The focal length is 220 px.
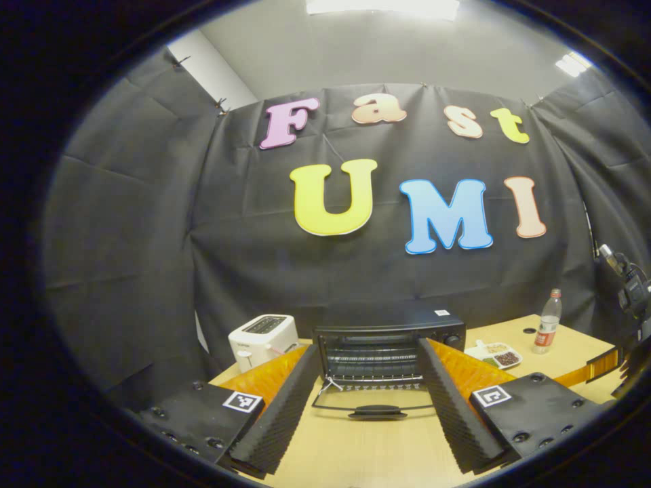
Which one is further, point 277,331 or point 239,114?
point 239,114

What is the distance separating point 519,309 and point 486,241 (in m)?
0.385

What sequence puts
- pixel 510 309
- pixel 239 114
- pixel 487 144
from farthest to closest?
pixel 239 114, pixel 487 144, pixel 510 309

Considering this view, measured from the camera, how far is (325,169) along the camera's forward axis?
2.774ft

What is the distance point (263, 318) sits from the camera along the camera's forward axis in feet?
2.168

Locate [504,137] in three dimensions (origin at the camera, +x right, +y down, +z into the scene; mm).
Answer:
(863, -638, 681)

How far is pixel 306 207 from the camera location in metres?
0.840

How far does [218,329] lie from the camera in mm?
864

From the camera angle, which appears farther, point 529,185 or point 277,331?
point 529,185

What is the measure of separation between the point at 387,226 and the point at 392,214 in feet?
0.186

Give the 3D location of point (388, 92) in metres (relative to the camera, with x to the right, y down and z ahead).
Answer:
(0.289, -0.931, 0.859)

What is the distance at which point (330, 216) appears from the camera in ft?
2.682

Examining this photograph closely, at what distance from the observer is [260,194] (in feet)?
2.947

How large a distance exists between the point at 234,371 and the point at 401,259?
738 mm

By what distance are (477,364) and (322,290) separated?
74.2 centimetres

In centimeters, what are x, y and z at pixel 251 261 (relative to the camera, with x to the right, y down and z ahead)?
(-31.3, 7.9, 87.1)

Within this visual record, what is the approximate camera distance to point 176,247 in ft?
2.512

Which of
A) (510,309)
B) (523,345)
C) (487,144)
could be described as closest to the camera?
(523,345)

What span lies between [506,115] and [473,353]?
1.366 metres

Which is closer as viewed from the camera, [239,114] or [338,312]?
[338,312]

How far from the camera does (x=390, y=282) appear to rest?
2.483 feet

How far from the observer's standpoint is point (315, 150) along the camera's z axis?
0.885 metres

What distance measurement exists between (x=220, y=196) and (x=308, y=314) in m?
0.720
